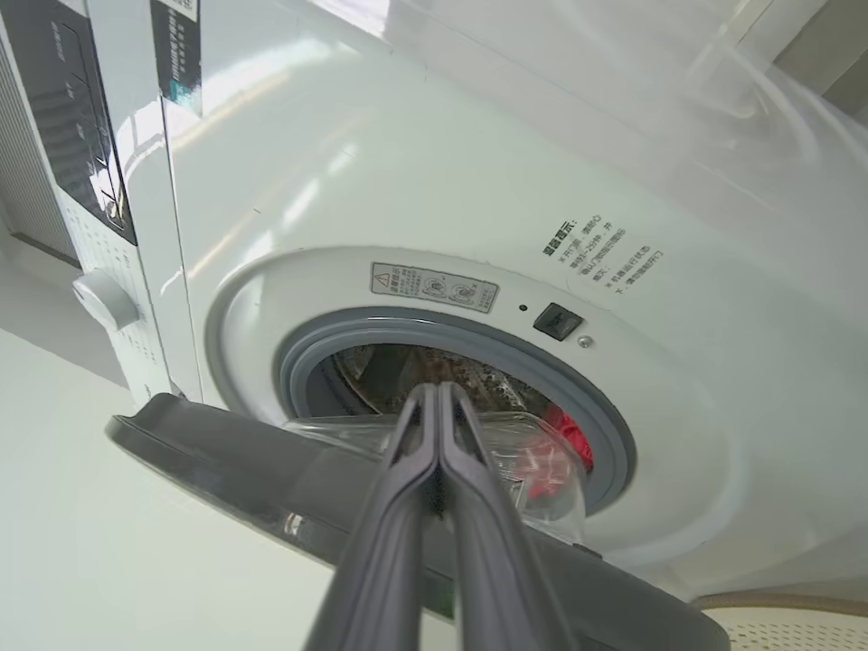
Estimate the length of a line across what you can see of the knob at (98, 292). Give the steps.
Real size ≈ 5.1 cm
Opposite edges: (84, 274), (126, 325)
Size in the image = sqrt((126 - 84)^2 + (325 - 274)^2) = 66 px
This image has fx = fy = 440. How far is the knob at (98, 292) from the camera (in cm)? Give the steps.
Distance from the camera = focal length * real size / size in the image = 440 * 5.1 / 66 = 34.0 cm
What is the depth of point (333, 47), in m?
0.168
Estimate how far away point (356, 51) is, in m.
0.166
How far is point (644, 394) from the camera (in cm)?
25.7
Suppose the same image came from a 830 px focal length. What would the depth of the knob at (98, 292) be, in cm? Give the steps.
Distance from the camera = focal length * real size / size in the image = 830 * 5.1 / 66 = 64.1 cm
